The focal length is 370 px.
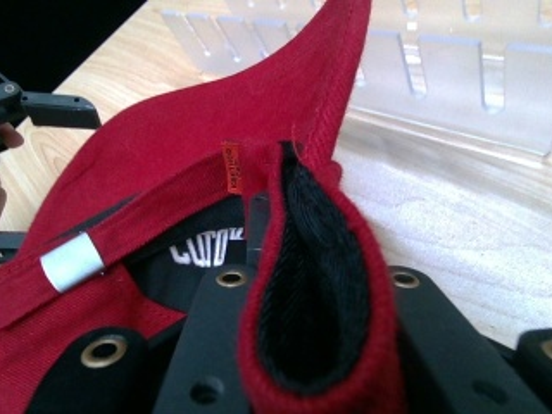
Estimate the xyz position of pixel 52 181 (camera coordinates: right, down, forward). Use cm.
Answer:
(-22.9, -2.6, 37.1)

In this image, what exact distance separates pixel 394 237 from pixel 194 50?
24.8 centimetres

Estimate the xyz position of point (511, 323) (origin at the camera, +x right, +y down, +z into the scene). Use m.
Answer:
(0.104, 0.051, 0.167)

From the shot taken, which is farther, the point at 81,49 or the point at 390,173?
the point at 81,49

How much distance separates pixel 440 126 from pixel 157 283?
187 millimetres

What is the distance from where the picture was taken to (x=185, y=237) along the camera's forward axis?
6.79 inches

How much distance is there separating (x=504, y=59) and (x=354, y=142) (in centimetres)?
10.0

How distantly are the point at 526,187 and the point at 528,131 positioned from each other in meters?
0.03

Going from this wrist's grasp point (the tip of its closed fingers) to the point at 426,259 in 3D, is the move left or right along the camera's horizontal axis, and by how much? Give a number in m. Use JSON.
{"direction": "right", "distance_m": 0.073}

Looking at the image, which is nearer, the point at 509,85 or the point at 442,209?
the point at 509,85

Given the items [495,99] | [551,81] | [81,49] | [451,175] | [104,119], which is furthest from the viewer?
[81,49]

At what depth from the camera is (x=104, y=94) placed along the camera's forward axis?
42.3cm

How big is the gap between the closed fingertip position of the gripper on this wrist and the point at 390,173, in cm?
13.7

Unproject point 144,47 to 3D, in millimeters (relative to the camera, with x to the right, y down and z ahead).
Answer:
(-161, -195, 447)

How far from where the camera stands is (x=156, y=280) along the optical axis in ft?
0.57

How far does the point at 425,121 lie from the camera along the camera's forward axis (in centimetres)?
23.6

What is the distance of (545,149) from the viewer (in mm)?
195

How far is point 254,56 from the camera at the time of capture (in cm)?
28.9

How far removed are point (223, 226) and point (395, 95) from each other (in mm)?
137

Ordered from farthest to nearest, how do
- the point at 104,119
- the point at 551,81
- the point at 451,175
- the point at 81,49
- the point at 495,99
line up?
the point at 81,49, the point at 104,119, the point at 451,175, the point at 495,99, the point at 551,81

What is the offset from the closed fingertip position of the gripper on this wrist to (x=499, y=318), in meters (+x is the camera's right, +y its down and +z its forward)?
(0.095, 0.046, 0.059)

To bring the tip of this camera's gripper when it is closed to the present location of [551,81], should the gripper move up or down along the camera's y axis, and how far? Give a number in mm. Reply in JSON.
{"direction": "up", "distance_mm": 56}

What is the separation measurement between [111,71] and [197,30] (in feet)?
0.65

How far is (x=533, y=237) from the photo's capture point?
181mm

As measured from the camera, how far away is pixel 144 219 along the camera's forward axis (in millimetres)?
165

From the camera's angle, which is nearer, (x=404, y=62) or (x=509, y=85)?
(x=509, y=85)

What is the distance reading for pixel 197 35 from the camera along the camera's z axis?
0.31 meters
